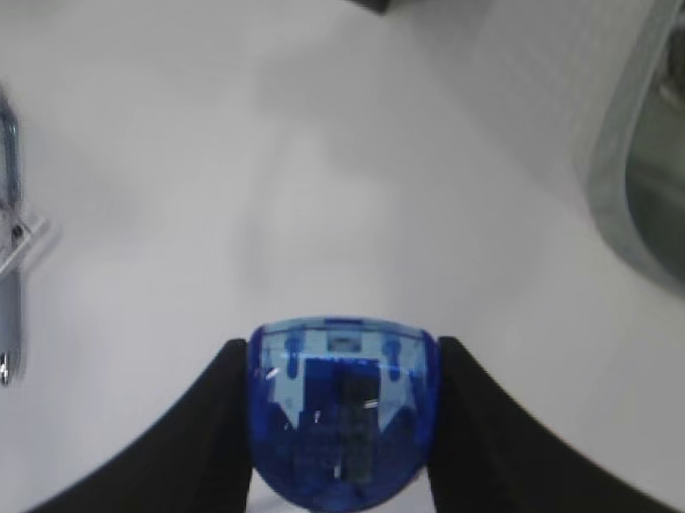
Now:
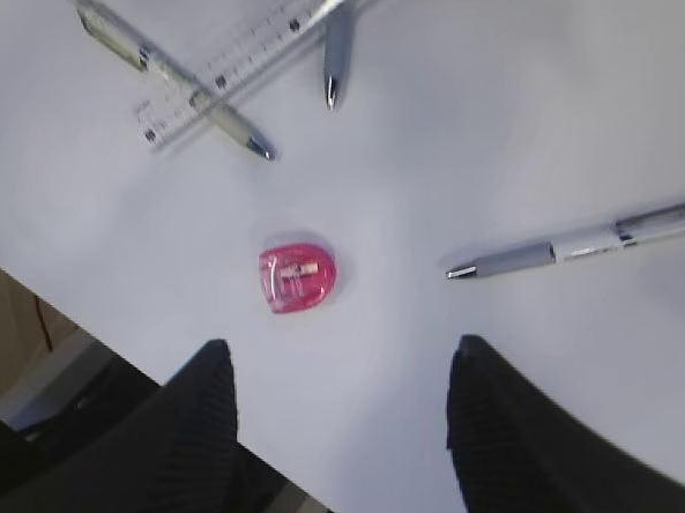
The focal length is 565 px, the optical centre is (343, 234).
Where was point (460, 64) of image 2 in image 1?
[132, 320]
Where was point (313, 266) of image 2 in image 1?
out of view
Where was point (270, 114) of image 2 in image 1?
out of view
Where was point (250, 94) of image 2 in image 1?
out of view
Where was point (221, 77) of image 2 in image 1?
out of view
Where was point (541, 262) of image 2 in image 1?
out of view
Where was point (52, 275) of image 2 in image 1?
out of view
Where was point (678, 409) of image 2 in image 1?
out of view
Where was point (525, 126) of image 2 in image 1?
hidden
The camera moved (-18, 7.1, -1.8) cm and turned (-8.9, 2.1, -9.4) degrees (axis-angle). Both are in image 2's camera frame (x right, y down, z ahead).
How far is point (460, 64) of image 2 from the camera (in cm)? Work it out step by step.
Match in image 1: (132, 320)
Lens distortion: small
Without the rotation = (132, 320) rotated by (8.9, -2.1, 9.4) degrees = (105, 195)
Shift in x = 105 − 460 = -355 px
Pixels from centre = 105 − 343 = -238 px
Depth = (focal length × move right − pixels from centre × move ahead) ÷ shift = (565 × (-18) − (-238) × (-1.8)) ÷ (-355) = (-10170 − 428.4) ÷ (-355) = -10598.4 ÷ (-355) = 29.9 cm
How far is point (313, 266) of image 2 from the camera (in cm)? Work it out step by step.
Match in image 1: out of view, so can't triangulate
Estimated depth ≈ 30.5 cm
